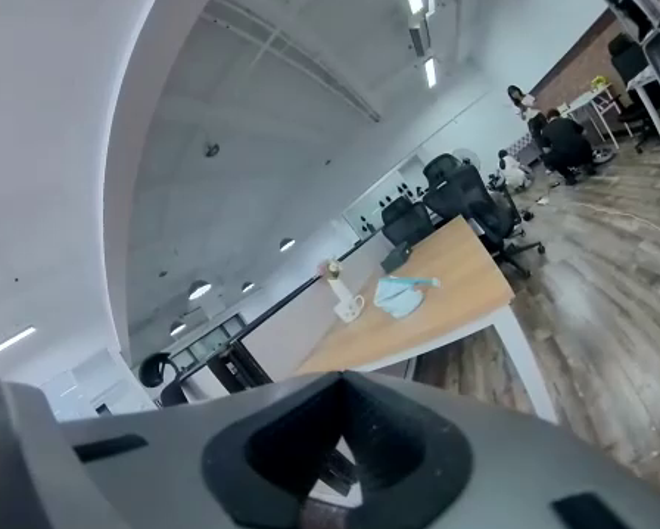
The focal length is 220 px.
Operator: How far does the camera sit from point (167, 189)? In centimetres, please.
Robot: 300
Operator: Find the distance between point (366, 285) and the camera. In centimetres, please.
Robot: 148
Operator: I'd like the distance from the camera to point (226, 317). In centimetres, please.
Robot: 635
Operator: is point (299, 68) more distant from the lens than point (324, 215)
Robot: Nope.
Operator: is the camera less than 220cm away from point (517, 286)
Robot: Yep.
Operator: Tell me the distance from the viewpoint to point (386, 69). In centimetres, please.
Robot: 345
